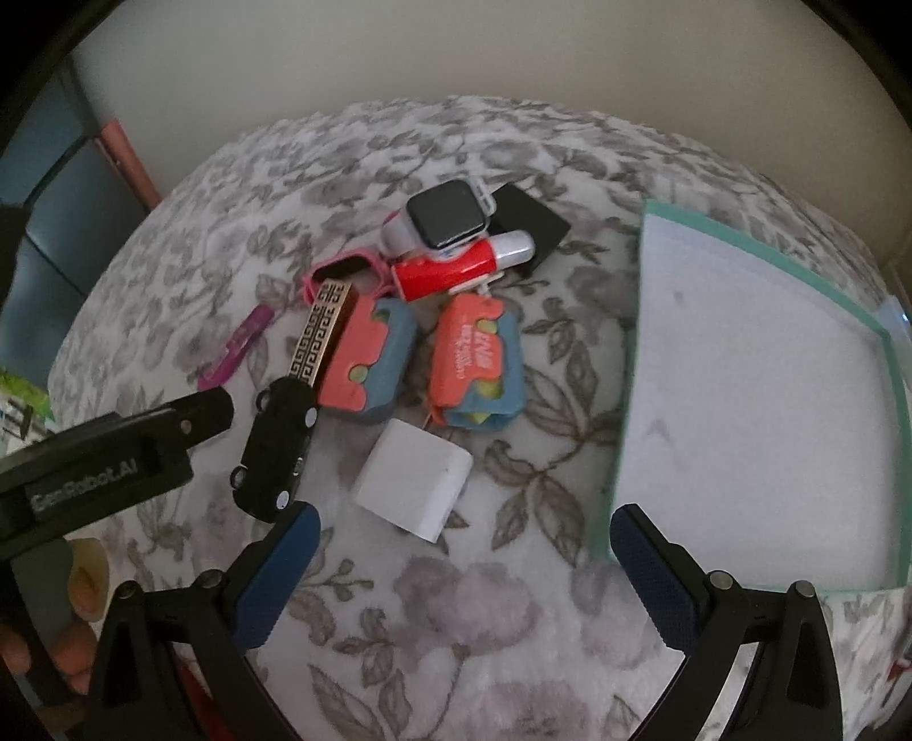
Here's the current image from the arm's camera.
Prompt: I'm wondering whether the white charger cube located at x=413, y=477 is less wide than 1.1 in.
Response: no

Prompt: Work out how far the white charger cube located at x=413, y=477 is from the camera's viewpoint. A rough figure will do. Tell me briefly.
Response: The white charger cube located at x=413, y=477 is at a depth of 14 cm.

